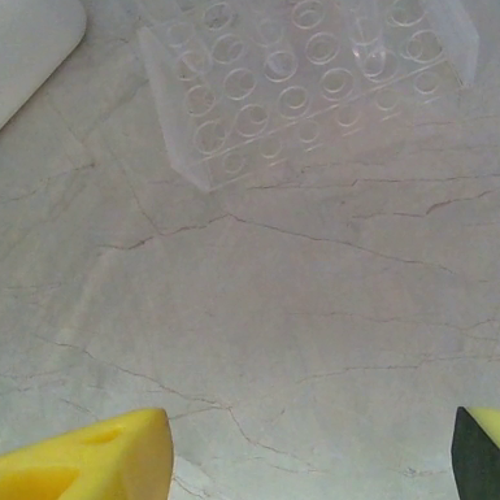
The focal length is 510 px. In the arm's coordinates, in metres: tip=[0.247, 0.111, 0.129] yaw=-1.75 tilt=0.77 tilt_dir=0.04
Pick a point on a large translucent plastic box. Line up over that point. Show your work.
Large translucent plastic box: at (288, 39)
Spot straight below the gripper: (372, 413)
Offset right in the image ~ -0.032 m
Offset up in the image ~ 0.177 m
Image right, in the arm's axes = (cos(yaw), sin(yaw)) = (cos(-1.75), sin(-1.75)) = (-0.178, -0.984)
Image up, in the arm's axes = (-sin(yaw), cos(yaw)) = (0.984, -0.178)
Move = offset right * image right + offset up * image up = -0.032 * (-0.178, -0.984) + 0.177 * (0.984, -0.178) = (0.180, 0.000) m
New position = tip + move = (0.247, 0.111) + (0.180, 0.000) = (0.427, 0.111) m
Length of the move = sqrt(0.180**2 + 0.000**2) = 0.180 m
Lined up already (within 0.02 m)? 0.180 >= 0.02, so no
